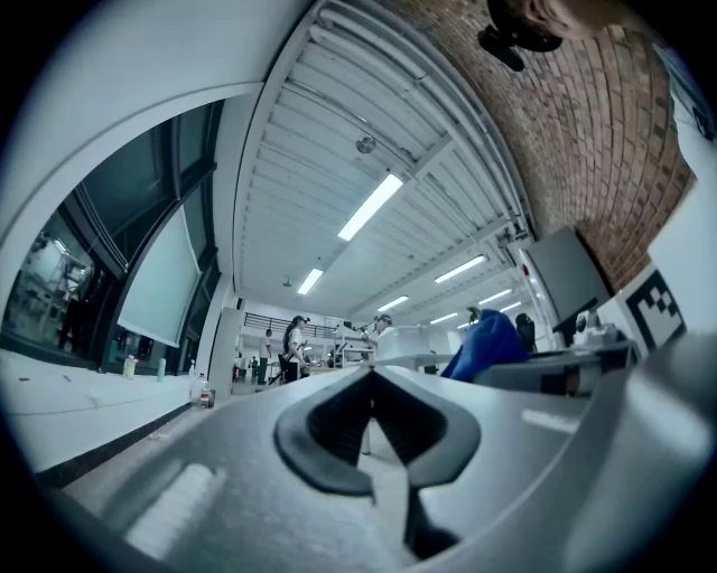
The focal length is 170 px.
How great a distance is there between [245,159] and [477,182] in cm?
301.1

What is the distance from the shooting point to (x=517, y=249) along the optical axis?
9.111 ft

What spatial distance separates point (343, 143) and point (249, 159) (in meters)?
1.111

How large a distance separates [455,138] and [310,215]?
83.06 inches

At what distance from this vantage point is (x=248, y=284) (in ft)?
12.967

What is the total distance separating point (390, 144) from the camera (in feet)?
5.174

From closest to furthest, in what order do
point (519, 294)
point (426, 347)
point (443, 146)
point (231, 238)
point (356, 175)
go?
point (426, 347) → point (443, 146) → point (356, 175) → point (231, 238) → point (519, 294)

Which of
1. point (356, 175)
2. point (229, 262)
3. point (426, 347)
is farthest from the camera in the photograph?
point (229, 262)

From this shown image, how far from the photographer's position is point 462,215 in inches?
97.26

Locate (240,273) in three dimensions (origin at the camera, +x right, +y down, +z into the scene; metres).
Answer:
(-2.998, -0.268, 3.483)

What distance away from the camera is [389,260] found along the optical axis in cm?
347.3

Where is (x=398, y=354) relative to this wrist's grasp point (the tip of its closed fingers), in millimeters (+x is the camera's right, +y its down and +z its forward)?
(233, 469, 1092)

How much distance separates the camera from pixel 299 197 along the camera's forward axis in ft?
6.917

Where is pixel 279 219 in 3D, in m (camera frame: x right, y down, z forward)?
(-1.363, -1.026, 2.395)

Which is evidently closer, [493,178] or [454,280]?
[493,178]

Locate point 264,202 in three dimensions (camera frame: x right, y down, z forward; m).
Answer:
(-1.459, -1.199, 2.083)

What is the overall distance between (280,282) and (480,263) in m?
4.956

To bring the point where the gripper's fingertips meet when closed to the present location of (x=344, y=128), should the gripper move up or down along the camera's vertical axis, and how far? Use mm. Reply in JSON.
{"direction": "up", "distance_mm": 1718}

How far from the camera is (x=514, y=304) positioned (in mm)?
4320

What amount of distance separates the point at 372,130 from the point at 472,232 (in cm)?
244.8

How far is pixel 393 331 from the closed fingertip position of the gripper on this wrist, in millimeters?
1276

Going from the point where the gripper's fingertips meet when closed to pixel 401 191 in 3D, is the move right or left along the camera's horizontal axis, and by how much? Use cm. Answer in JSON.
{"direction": "right", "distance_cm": 44.5}

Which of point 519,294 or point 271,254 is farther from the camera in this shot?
point 519,294

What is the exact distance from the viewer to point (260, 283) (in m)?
3.937

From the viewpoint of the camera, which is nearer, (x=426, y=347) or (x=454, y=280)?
(x=426, y=347)

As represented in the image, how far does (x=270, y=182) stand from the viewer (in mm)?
1853

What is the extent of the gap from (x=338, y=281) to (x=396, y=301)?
1606 millimetres
